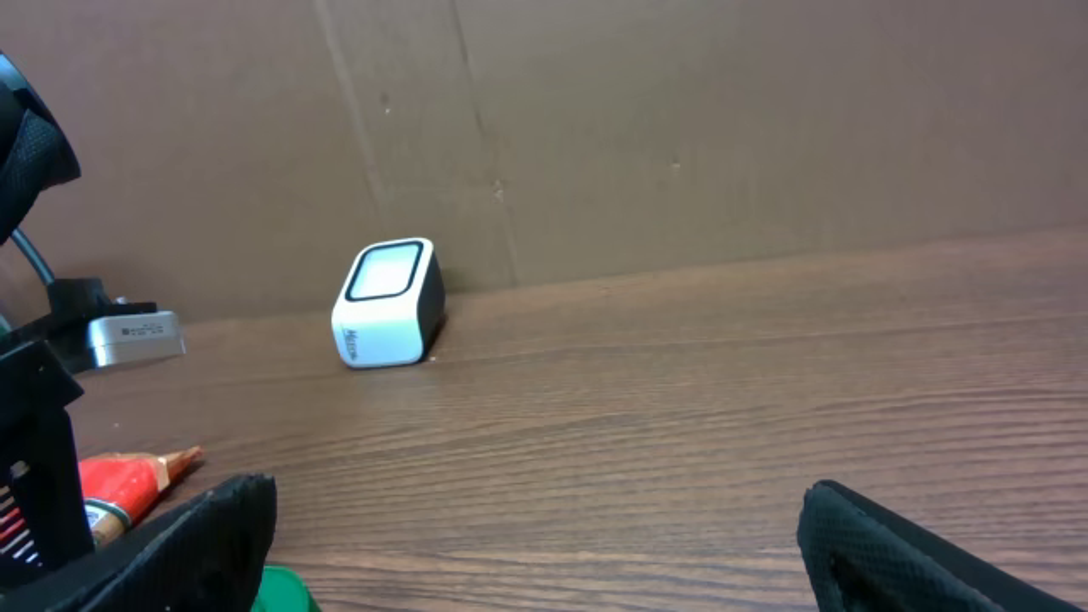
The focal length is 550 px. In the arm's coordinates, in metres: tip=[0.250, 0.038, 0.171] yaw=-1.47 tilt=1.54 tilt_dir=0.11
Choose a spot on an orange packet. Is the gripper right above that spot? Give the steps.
Orange packet: pixel (126, 478)
Going straight down, the gripper lands: below the image
Offset right in the image ≈ -0.339 m
Offset up in the image ≈ 0.229 m
Image right, in the arm's axes = (cos(yaw), sin(yaw)) = (cos(-1.47), sin(-1.47)) = (0.101, -0.995)
Image up, in the arm's axes = (-sin(yaw), cos(yaw)) = (0.995, 0.101)
Move = offset right · image right + offset up · image up = -0.339 · (0.101, -0.995) + 0.229 · (0.995, 0.101) = (0.194, 0.360) m
Goal = tip + move = (0.250, 0.038) + (0.194, 0.360) = (0.444, 0.398) m
Length of the move = √(0.194² + 0.360²) = 0.409 m
Lined up (within 0.02 m)? 0.409 ≥ 0.02, so no
